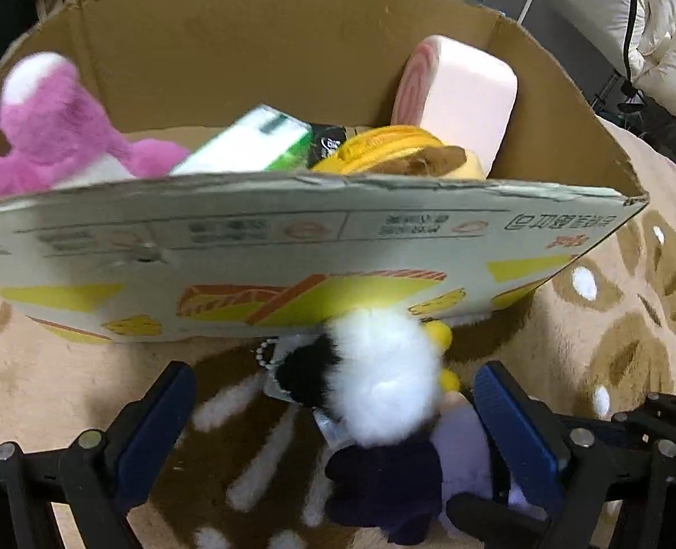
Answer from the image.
Could you tell me how far apart the point at <351, 157> and the point at <79, 253> really are? Tell me briefly. Answer: It's about 3.5 in.
camera to the point at <165, 399> distance pls
Tell me briefly. Answer: Estimated at 3.3 in.
Estimate the camera's range to the point at <393, 198>. Tell me briefly. Answer: Roughly 2.6 in.
Along the viewing direction, how far away is the point at <304, 59>? Tell me briefly. Answer: Roughly 6.7 in.
Depth to the point at <79, 253>, please. Tell me briefly. Answer: Roughly 2.6 in.
